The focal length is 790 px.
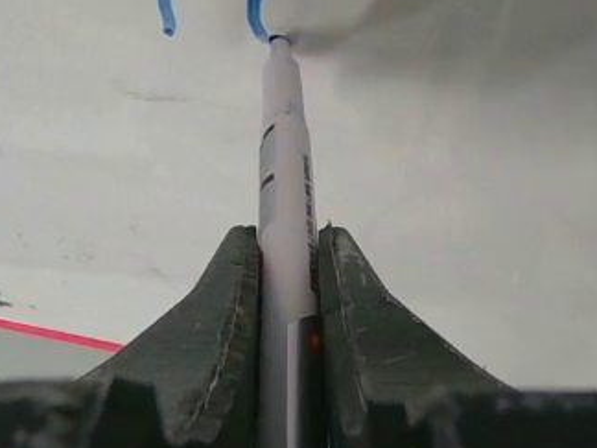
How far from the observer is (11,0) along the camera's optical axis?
0.595 ft

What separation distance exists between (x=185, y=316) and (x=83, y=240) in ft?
0.57

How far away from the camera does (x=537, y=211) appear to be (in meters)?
0.22

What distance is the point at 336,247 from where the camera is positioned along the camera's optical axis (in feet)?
0.42

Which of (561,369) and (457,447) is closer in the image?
(457,447)

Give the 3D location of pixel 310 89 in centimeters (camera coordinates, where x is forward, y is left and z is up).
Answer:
(19.1, -0.3, 3.3)

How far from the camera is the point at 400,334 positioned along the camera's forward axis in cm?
9.5

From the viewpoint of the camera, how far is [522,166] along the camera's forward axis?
0.20 m

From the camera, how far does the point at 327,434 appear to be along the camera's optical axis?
98 millimetres

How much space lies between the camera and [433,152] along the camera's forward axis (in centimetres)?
20.3

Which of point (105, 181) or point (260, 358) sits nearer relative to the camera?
point (260, 358)

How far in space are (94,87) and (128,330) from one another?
134 mm

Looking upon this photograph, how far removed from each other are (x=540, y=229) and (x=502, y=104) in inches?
2.03

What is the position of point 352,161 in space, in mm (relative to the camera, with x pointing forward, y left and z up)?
(210, -14, 17)

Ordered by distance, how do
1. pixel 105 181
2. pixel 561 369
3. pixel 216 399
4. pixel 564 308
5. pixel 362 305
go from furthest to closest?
pixel 561 369 > pixel 564 308 > pixel 105 181 > pixel 362 305 > pixel 216 399

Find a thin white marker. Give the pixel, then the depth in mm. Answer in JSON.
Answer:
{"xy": [282, 129], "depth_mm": 156}

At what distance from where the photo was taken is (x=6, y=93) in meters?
0.21

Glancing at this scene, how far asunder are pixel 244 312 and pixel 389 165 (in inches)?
4.58
